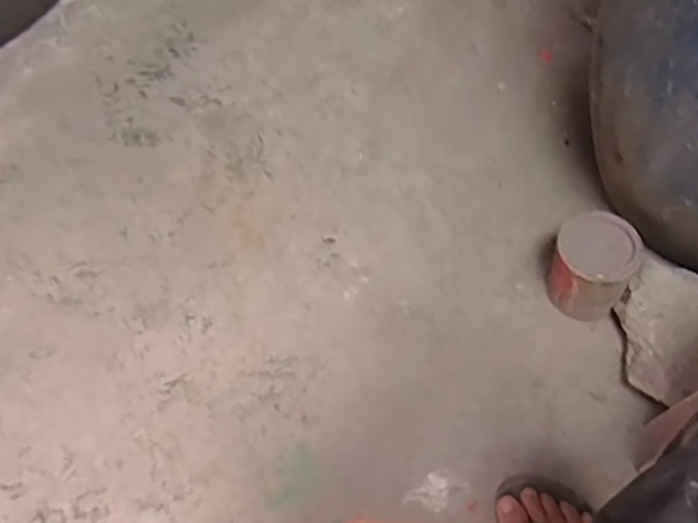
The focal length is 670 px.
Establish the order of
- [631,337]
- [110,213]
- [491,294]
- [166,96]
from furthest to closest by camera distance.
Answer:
[166,96] > [110,213] > [491,294] > [631,337]

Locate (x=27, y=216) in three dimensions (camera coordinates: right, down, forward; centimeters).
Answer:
(-47.9, -6.8, 103.3)

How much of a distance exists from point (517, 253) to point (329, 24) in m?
0.552

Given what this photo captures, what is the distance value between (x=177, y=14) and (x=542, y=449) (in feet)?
3.169

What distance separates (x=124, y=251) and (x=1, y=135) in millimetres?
327

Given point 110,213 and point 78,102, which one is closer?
point 110,213

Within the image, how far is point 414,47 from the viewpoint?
1.155 meters

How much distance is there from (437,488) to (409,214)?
392mm

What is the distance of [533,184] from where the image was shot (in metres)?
0.987

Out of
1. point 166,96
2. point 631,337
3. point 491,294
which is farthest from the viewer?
point 166,96

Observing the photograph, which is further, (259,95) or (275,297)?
(259,95)

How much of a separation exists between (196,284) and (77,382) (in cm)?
19.9

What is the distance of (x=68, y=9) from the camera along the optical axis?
1262mm

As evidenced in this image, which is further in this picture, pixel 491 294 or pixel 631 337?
pixel 491 294

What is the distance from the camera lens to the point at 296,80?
1148mm

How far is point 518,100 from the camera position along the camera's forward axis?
1.066 m

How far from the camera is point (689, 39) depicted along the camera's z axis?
60.2cm

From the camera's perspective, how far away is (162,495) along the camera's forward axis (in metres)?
0.826

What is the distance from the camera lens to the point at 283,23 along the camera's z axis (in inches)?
47.51

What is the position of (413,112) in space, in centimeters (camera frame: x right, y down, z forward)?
(10.4, -23.9, 107.8)

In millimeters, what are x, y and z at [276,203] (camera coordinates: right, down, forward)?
(-108, -87, 1020)

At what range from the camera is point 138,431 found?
86.9cm

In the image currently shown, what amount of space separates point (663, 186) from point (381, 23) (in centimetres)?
62.6
